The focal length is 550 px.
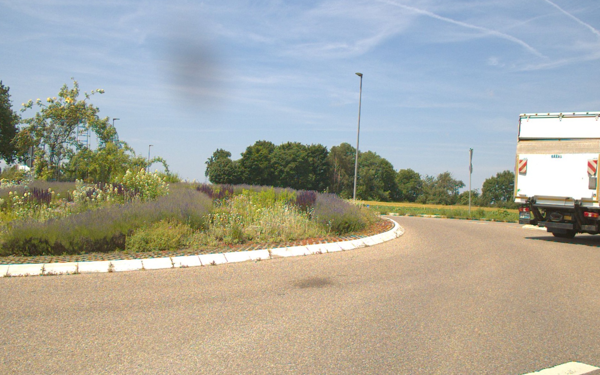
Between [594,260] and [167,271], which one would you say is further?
[594,260]

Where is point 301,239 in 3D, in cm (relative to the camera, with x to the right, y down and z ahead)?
(3, 112, 1230)

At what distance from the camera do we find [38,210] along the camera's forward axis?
12005mm

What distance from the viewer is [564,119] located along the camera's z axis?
15.9m

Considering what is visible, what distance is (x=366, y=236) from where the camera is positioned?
13.4m

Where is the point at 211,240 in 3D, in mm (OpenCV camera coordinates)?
(-1837, 1049, 11383)

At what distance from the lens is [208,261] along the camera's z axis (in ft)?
32.2

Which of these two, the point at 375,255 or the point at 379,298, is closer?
the point at 379,298

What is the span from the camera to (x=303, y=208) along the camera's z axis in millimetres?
15752

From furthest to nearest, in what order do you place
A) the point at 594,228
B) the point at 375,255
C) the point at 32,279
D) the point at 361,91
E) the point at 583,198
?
the point at 361,91, the point at 594,228, the point at 583,198, the point at 375,255, the point at 32,279

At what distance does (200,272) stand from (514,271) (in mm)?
5659

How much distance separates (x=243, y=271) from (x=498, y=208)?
27.1 metres

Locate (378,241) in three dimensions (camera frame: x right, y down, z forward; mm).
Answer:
(1926, 1258, 13492)

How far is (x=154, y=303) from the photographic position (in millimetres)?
6889

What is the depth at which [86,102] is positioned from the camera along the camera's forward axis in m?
18.5

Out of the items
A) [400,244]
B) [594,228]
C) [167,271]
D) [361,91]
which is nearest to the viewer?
[167,271]

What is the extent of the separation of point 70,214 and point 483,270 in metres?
8.51

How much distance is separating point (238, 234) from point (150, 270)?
2.72m

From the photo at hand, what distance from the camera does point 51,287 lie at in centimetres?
767

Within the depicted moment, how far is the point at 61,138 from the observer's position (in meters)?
19.6

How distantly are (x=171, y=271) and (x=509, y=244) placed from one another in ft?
30.4

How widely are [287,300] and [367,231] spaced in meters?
7.66

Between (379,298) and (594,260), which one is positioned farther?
(594,260)
